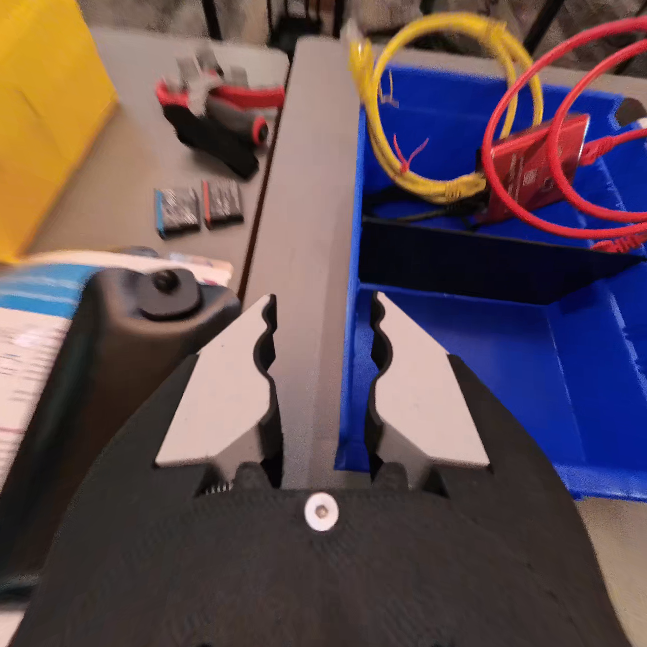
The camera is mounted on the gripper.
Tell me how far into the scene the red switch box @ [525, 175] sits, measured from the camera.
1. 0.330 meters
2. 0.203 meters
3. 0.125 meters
2
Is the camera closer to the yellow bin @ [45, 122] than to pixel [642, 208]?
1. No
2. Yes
1
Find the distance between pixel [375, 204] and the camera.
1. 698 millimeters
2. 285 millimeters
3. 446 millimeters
2
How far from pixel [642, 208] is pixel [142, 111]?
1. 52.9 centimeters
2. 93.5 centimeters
1
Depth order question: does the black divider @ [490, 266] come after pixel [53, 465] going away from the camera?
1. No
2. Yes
2
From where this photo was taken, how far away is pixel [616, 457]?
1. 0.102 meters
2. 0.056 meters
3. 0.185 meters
3
